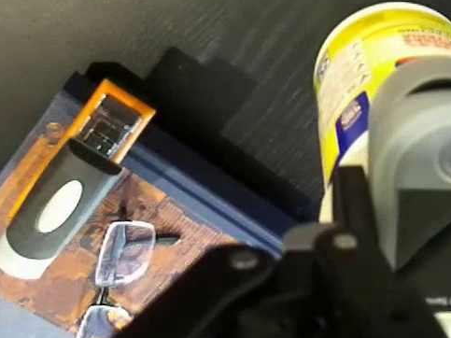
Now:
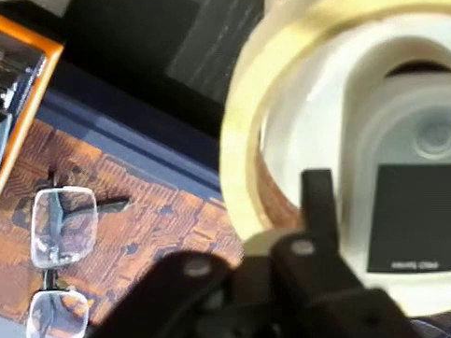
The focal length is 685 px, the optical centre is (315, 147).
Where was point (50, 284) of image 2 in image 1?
[102, 300]
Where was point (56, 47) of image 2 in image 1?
[150, 111]
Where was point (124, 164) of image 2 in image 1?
[182, 207]
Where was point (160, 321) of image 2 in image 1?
on the gripper
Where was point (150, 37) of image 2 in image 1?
[213, 104]
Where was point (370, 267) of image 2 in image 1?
hidden
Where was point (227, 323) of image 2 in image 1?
on the gripper
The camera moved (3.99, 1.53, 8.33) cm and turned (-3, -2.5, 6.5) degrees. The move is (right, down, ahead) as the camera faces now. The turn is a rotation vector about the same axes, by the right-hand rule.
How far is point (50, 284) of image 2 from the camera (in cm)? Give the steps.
Same point in image 1: (102, 300)
Lens distortion: small
Corrected for the turn = (102, 300) rotated by (3, 2.5, -6.5) degrees = (153, 282)
Disparity in x = 153 - 50 = 103 px
Pixels from centre = 153 - 315 = -162 px
Depth = (focal length · move right - pixels from centre · move ahead) / disparity = (685 · 3.99 - (-162) · 8.33) / 103 = (2733.15 - (-1349.46)) / 103 = 4082.61 / 103 = 39.6 cm
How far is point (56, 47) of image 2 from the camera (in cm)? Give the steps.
Same point in image 1: (150, 111)
Lens distortion: small
Corrected for the turn = (150, 111) rotated by (3, 2.5, -6.5) degrees = (176, 93)
Disparity in x = 176 - 56 = 120 px
Pixels from centre = 176 - 315 = -139 px
Depth = (focal length · move right - pixels from centre · move ahead) / disparity = (685 · 3.99 - (-139) · 8.33) / 120 = (2733.15 - (-1157.87)) / 120 = 3891.02 / 120 = 32.4 cm
